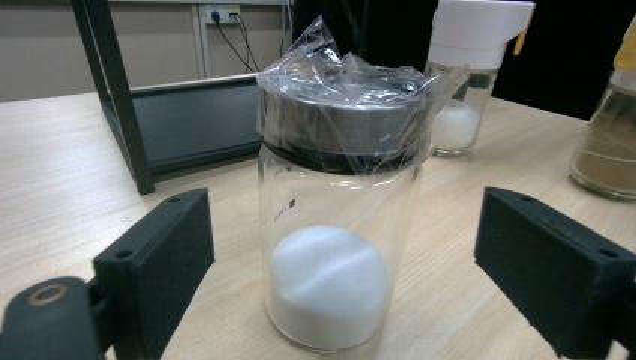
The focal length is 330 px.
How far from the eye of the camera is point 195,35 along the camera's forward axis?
1.515 m

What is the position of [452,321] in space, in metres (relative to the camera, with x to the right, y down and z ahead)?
(0.063, 0.066, 0.151)

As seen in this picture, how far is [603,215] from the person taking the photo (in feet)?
0.768

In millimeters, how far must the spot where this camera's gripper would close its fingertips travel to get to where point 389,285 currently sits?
41

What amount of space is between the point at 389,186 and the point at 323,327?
0.066m

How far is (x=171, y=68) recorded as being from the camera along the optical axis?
1523 millimetres

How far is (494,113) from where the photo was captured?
0.433 meters

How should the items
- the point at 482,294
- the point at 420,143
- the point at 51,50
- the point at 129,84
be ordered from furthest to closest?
the point at 129,84, the point at 51,50, the point at 482,294, the point at 420,143

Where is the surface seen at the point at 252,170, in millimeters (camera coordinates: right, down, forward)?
(-52, -7, 265)

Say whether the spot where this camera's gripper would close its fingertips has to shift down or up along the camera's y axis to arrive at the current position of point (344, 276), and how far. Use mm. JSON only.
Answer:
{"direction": "down", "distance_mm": 26}

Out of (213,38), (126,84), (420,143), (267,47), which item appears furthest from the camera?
(267,47)

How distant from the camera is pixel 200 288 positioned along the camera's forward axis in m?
0.161

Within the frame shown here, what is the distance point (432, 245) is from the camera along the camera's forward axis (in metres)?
0.197

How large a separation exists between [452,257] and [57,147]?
330 millimetres

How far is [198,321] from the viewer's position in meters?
0.145

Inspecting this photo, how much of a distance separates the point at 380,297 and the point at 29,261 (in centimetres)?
18.2

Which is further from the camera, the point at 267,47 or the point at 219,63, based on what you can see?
the point at 267,47

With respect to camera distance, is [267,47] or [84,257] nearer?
[84,257]

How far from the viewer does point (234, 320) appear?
14.6 centimetres

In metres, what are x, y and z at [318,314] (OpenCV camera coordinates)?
(0.001, 0.051, 0.121)

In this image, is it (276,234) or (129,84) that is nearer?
(276,234)

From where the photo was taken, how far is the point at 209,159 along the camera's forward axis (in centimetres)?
25.4

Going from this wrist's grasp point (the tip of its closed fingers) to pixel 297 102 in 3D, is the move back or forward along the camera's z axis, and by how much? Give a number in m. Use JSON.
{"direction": "back", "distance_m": 0.029}

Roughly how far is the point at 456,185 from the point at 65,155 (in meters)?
0.327

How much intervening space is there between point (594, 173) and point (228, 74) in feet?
5.573

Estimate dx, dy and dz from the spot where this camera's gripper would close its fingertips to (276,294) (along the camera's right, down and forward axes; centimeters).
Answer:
(-2.6, 3.9, 1.6)
